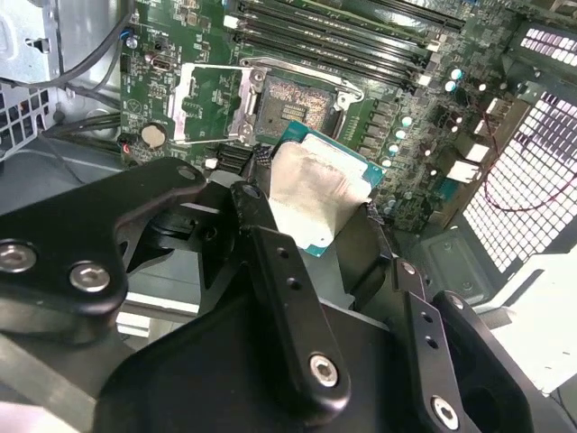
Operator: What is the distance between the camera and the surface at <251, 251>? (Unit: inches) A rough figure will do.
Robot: Approximately 3 inches.
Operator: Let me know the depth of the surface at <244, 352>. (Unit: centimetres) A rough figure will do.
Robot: The camera is 7 centimetres from the surface at <244, 352>.
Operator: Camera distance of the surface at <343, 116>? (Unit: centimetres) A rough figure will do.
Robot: The camera is 30 centimetres from the surface at <343, 116>.
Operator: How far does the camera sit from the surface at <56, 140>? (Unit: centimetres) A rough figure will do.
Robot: Its depth is about 33 centimetres.
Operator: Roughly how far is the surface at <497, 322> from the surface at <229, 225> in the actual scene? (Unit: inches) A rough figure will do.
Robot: About 8 inches, straight-line.
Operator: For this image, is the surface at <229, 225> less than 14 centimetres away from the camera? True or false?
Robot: true
